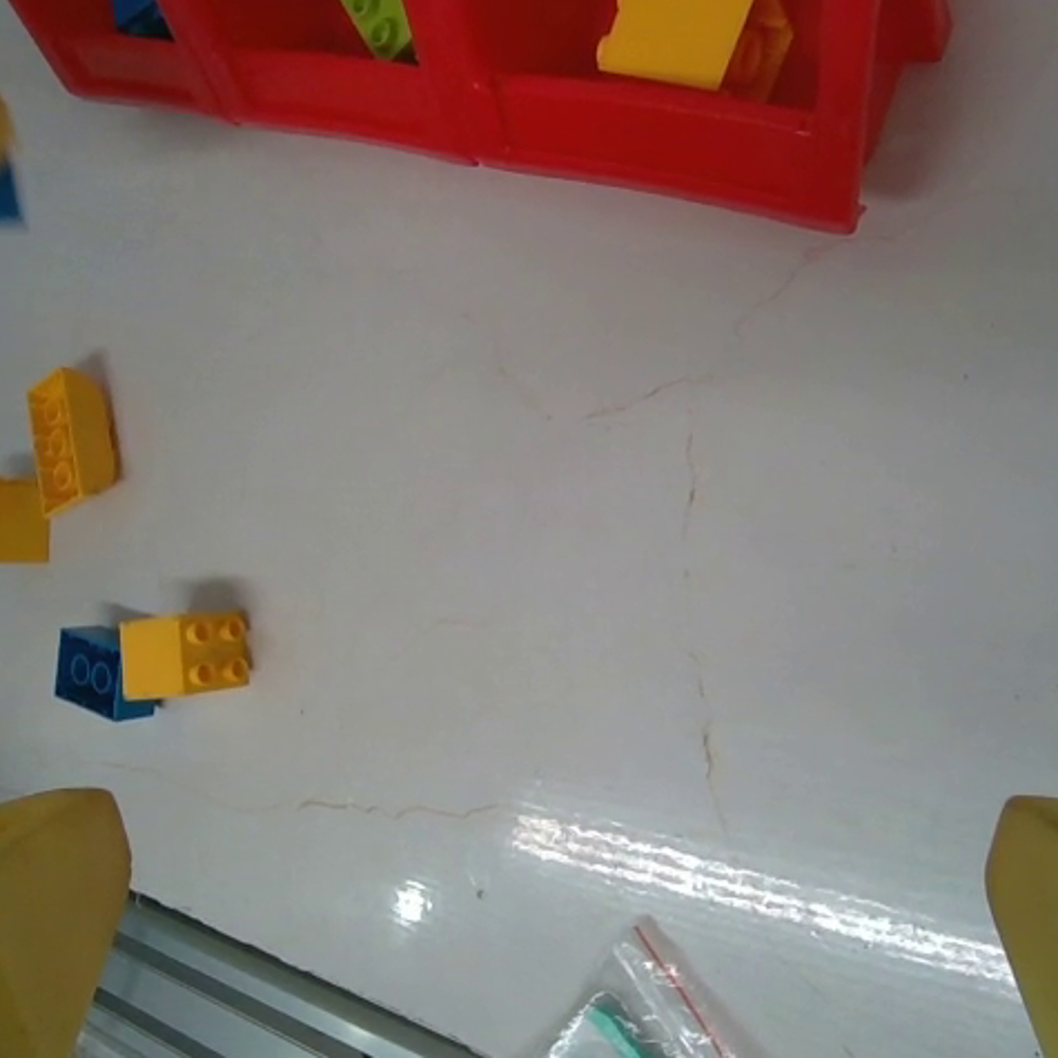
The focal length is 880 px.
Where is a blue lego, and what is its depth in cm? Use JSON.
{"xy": [87, 667], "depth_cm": 38.2}
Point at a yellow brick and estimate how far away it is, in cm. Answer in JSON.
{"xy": [172, 655], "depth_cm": 33.8}
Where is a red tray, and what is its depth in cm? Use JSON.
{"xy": [502, 87], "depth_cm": 24.6}
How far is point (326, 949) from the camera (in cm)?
33.3
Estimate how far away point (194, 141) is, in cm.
39.1
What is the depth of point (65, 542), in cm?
43.3
